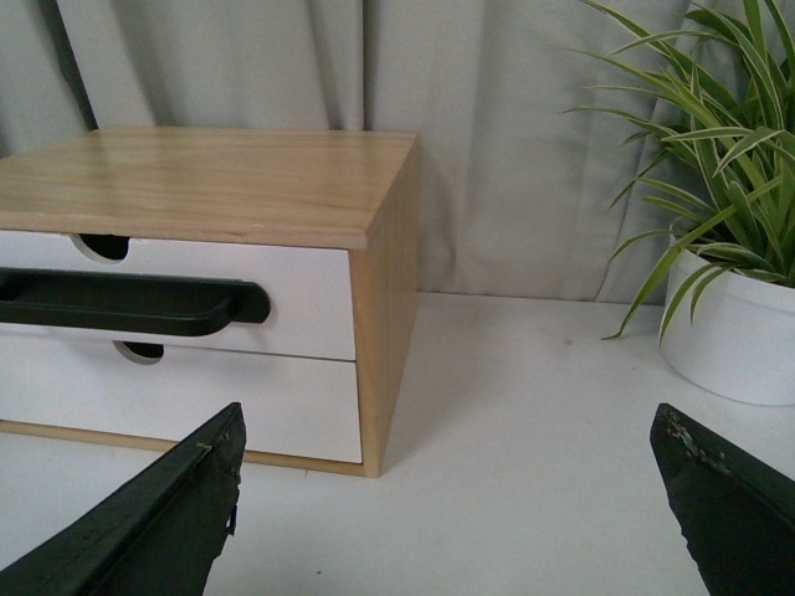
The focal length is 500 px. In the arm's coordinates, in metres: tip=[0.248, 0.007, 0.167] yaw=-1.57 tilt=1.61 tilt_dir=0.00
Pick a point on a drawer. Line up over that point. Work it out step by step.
Drawer: pixel (304, 291)
Spot straight below the gripper: below the image
Offset right in the image ≈ -0.066 m
Offset up in the image ≈ 0.195 m
Image right, in the arm's axes = (cos(yaw), sin(yaw)) = (cos(-1.57), sin(-1.57)) = (0.001, -1.000)
Image up, in the arm's axes = (-sin(yaw), cos(yaw)) = (1.000, 0.001)
Move = offset right · image right + offset up · image up = -0.066 · (0.001, -1.000) + 0.195 · (1.000, 0.001) = (0.195, 0.066) m
New position = tip + move = (0.248, 0.007) + (0.195, 0.066) = (0.443, 0.073) m
Length of the move = √(0.195² + 0.066²) = 0.206 m
Lined up to begin with (within 0.02 m)? 0.206 ≥ 0.02, so no
